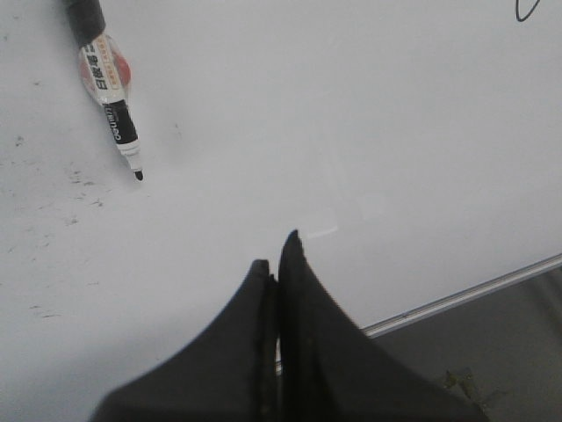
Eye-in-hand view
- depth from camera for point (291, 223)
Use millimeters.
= 378
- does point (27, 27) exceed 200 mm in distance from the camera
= Yes
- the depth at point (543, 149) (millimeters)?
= 414
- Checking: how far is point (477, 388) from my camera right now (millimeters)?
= 1060
